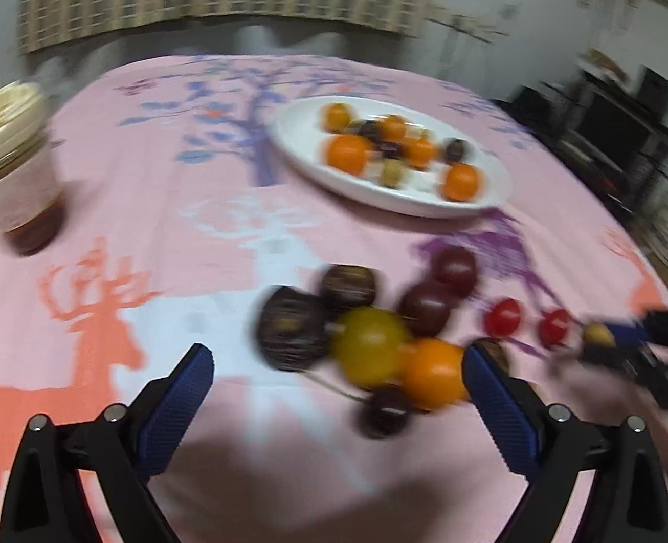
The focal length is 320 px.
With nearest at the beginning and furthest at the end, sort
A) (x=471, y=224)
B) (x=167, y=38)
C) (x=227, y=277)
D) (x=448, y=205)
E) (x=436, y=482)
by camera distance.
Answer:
1. (x=436, y=482)
2. (x=227, y=277)
3. (x=448, y=205)
4. (x=471, y=224)
5. (x=167, y=38)

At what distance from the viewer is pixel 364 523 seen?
11.0 cm

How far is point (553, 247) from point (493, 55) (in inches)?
49.59

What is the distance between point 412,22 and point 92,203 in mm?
1059

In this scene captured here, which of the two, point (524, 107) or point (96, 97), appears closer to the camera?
point (96, 97)

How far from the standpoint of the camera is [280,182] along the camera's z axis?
0.266m

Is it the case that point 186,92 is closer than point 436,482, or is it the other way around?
point 436,482

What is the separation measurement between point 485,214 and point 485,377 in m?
0.251

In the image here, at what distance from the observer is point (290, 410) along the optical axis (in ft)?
0.472

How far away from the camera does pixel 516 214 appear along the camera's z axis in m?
0.311

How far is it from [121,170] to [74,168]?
2.59 inches

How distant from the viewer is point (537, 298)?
230 millimetres

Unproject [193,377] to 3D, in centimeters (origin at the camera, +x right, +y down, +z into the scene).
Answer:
(-4.7, 3.6, 9.3)

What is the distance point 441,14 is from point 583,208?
1.021 meters

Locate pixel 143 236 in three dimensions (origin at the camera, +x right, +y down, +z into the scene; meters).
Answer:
(-0.137, -0.024, 0.196)

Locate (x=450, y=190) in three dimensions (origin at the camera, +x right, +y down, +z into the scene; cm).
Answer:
(10.7, -7.4, 26.8)

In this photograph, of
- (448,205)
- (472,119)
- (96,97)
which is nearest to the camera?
(448,205)

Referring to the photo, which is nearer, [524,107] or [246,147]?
[246,147]

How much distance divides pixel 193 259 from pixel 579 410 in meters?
0.292

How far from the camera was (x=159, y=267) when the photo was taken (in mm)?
182

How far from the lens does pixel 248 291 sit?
186 mm

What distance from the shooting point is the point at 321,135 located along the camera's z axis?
13.07 inches

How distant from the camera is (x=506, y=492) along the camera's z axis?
122mm
